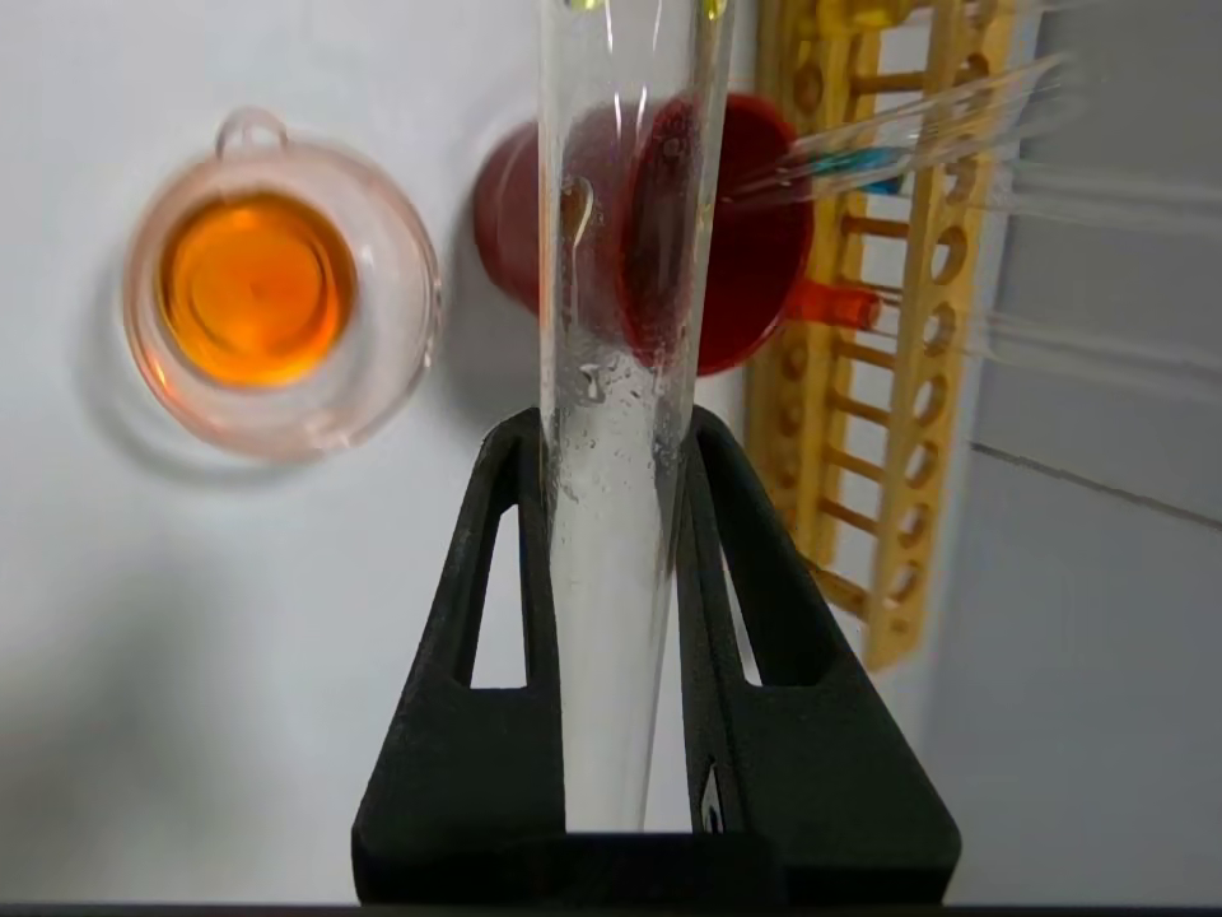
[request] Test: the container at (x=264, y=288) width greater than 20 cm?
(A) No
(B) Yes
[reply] A
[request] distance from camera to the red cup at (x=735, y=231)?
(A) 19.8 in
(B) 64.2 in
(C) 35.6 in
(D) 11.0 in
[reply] D
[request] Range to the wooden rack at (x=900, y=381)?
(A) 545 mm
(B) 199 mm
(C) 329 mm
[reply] C
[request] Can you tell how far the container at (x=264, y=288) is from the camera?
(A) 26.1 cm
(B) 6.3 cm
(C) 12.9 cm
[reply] A
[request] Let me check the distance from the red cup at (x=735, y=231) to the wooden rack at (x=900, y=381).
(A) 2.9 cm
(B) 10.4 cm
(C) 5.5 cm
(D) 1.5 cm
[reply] B
